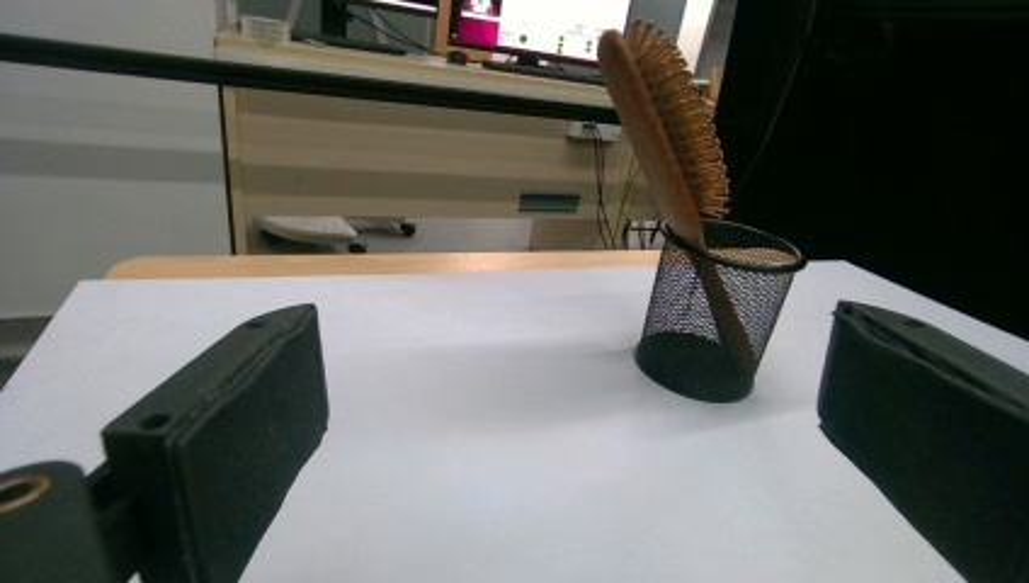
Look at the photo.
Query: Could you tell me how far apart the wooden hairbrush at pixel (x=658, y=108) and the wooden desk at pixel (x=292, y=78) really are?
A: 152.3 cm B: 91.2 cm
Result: B
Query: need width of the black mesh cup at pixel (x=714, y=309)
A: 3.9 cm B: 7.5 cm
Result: B
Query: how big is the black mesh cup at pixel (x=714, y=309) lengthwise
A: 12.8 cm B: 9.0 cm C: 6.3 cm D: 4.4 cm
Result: A
